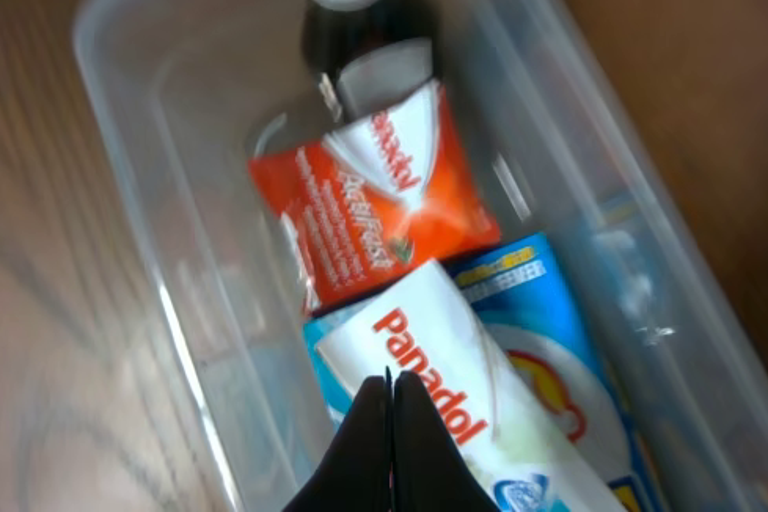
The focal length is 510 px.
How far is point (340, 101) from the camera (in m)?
0.202
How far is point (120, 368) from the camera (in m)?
0.235
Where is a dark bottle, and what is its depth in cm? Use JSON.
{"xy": [369, 32], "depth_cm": 16.6}
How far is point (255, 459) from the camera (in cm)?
22.4
